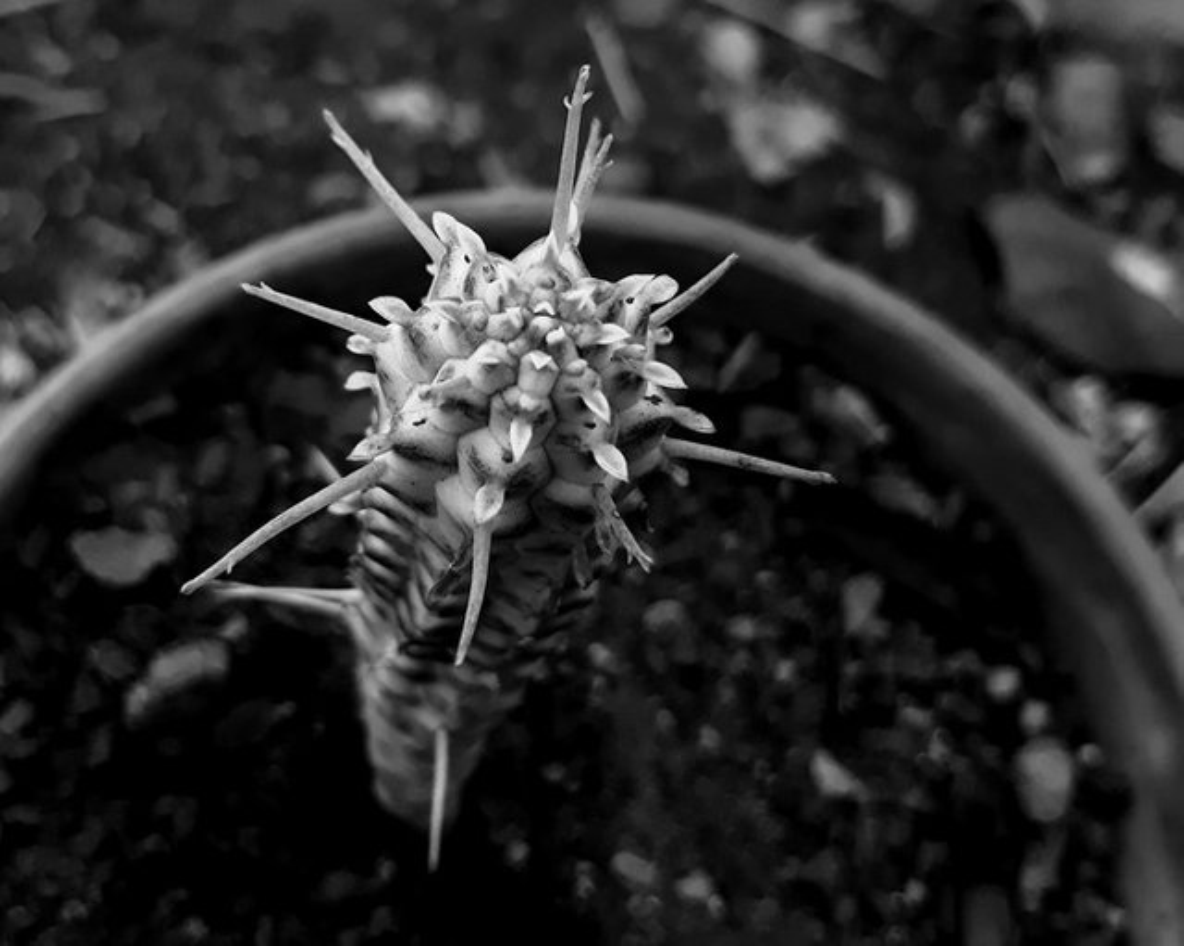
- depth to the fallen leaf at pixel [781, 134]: 0.42 metres
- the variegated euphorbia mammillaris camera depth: 0.23 metres
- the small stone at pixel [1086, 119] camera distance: 0.42 metres
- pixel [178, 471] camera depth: 0.35 metres
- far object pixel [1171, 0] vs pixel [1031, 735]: Pixel [1171, 0]
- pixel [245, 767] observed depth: 0.33 metres
